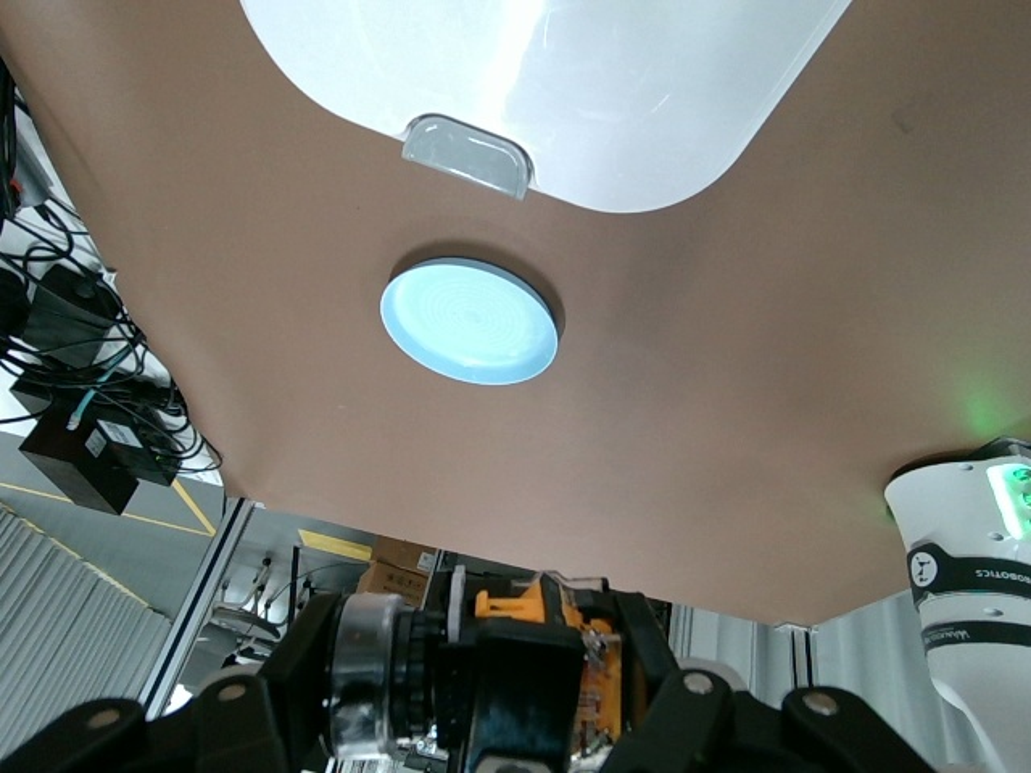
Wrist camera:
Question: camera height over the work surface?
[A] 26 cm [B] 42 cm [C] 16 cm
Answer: B

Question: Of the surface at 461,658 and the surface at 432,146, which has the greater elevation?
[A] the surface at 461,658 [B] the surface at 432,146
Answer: A

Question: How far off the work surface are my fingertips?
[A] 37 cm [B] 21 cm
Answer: A

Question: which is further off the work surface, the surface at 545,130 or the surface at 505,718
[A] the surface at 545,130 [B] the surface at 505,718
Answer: B

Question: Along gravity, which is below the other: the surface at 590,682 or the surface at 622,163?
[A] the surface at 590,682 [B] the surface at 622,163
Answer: B

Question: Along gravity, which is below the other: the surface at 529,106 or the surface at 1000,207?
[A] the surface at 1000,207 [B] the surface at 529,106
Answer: A

